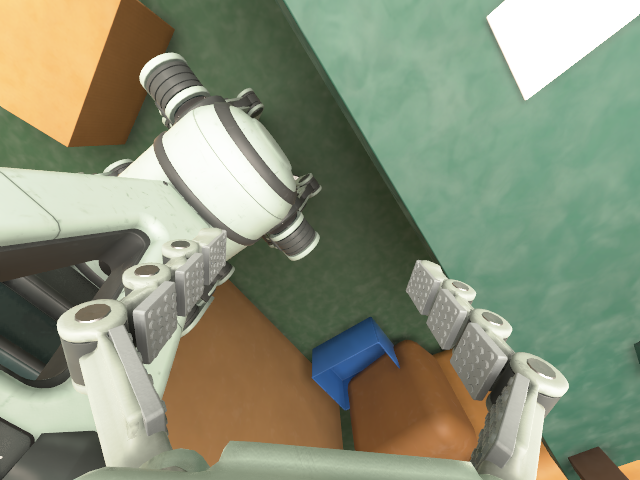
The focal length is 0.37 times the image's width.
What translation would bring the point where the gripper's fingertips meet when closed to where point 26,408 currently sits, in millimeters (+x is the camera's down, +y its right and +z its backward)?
(90, -182, -9)

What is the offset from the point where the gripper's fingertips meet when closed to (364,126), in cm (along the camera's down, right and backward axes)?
(-13.5, 4.6, -12.3)

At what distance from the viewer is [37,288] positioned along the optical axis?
1.312 feet

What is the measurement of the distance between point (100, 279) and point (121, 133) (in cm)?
71.3

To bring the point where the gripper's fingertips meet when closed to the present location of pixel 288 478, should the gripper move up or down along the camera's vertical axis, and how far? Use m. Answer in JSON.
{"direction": "down", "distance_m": 0.020}

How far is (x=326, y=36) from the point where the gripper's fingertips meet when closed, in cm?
22.6

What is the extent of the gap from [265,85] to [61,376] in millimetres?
986

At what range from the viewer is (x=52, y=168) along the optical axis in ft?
3.35

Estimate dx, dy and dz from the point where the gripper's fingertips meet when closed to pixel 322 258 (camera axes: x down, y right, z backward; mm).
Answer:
(72, 11, -1045)

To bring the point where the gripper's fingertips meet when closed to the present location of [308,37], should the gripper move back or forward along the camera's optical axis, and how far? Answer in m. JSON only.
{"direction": "forward", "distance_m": 0.093}

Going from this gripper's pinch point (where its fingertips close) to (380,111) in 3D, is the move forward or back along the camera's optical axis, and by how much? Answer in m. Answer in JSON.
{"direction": "forward", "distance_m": 0.118}

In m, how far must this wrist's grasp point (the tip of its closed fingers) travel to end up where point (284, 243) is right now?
0.42

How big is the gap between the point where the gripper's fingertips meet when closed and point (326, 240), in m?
1.01

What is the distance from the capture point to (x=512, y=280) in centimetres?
34.9

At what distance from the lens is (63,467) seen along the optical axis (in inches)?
5.94

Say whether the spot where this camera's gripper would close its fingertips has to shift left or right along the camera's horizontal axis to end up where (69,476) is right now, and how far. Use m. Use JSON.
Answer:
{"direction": "left", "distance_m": 0.147}

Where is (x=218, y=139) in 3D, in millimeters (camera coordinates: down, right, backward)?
(-162, -163, -412)

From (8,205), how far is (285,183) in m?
0.33

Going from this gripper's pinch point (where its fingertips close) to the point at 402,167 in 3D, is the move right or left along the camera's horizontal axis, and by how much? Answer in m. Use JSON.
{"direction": "right", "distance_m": 0.092}

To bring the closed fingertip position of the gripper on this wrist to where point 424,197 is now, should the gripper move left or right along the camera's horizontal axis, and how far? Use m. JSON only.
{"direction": "right", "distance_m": 0.123}
